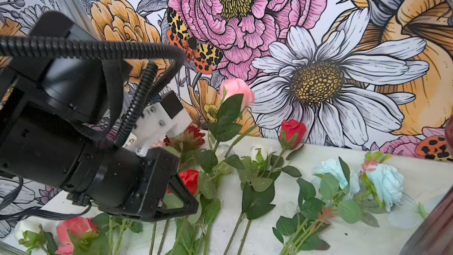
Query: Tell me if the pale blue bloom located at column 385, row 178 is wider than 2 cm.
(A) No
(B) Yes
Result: B
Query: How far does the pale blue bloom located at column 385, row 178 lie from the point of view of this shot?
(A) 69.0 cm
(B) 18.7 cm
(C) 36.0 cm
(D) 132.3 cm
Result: C
